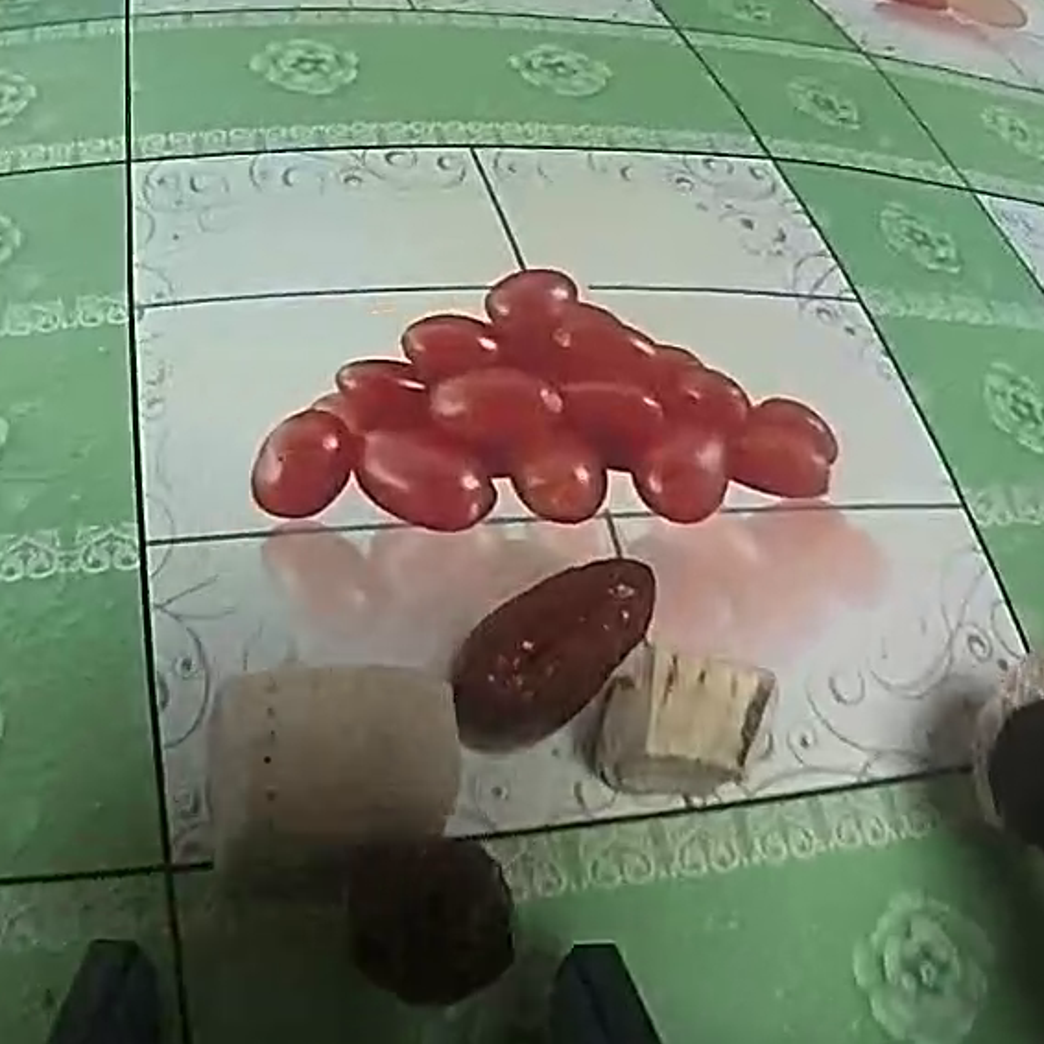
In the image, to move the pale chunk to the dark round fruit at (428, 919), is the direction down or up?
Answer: Down.
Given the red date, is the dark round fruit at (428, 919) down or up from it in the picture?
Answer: Down.
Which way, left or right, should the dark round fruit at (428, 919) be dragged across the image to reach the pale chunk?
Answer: Right.
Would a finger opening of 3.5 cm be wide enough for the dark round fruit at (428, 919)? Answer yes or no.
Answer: Yes.
